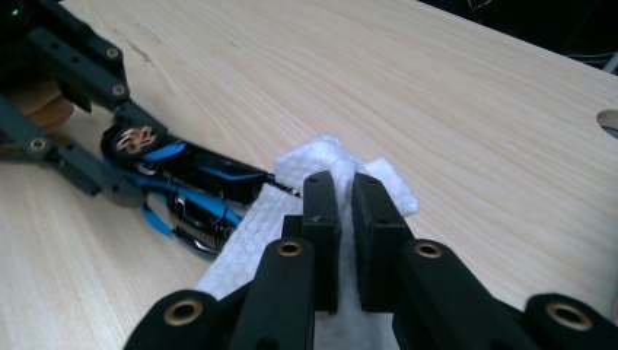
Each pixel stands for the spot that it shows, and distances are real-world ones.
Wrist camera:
Operator: Distance, point (452, 229) to point (407, 324)? Roughly is fine.
Robot: 14cm or so.
Operator: what depth is point (407, 324) at
Roughly is fine.
Robot: The depth is 7cm.
Operator: How far is point (305, 251) away from point (136, 216)? Roughly is fine.
Robot: Close to 17cm.
Operator: If I'm looking through this camera, how far away is point (305, 251)? Roughly is fine.
Robot: About 7cm from the camera.
Operator: What's the camera's distance to point (228, 59)? Roughly is fine.
Robot: I'd estimate 31cm.
Operator: In this picture, how far from the camera is point (452, 229)? Roughly is fine.
Robot: 19cm.
Operator: Tell me how far into the scene point (572, 92) sits, measured from the camera. Roughly is fine.
Robot: It's about 29cm away.
Operator: Point (136, 216) closer than 30cm to the lens?
Robot: Yes
